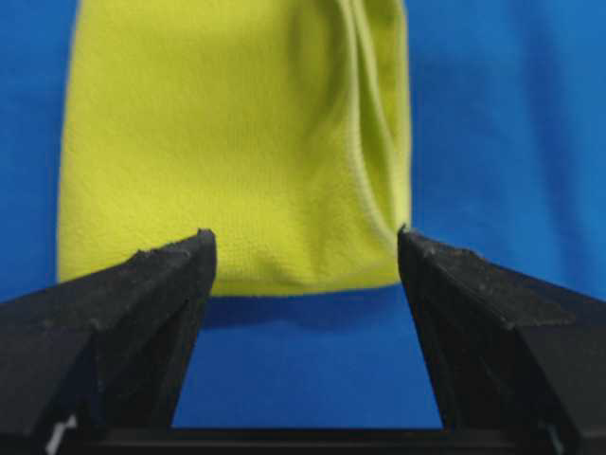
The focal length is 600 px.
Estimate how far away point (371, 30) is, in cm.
25.4
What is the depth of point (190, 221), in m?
0.24
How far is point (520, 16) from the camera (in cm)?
27.3
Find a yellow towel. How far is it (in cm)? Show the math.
Position in the image: (249, 120)
Endpoints: (62, 147), (409, 147)
Span in the image = 409 - 62 = 347 px
Actual span ≈ 14.3 cm
Depth = focal length · actual span / span in the image = 600 · 14.3 / 347 = 24.7 cm
